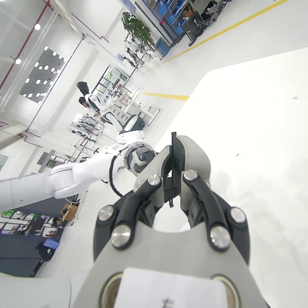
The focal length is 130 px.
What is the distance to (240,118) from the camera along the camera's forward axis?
1.308 feet

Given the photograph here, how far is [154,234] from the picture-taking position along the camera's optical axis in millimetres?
66

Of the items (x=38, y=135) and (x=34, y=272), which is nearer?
(x=34, y=272)

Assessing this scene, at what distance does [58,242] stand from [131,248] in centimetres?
527.3

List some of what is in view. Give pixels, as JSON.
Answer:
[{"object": "zip tie", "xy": [174, 163]}]

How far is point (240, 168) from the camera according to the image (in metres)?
0.335

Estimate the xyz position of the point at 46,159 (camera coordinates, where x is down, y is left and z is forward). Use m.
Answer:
(0.163, 4.200, 5.921)

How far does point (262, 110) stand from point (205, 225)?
448 millimetres

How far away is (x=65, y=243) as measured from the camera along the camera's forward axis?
372.3cm

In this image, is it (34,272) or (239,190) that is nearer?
(239,190)

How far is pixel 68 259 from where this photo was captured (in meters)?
3.080

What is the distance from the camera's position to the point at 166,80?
342.8 cm

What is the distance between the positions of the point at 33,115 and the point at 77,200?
4055mm

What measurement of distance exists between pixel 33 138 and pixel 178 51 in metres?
6.438

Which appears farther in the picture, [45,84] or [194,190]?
[45,84]

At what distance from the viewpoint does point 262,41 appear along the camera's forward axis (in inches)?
50.34

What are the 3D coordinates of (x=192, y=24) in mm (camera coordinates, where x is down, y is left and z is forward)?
(-3139, -928, 2800)

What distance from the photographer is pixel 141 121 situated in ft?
10.111
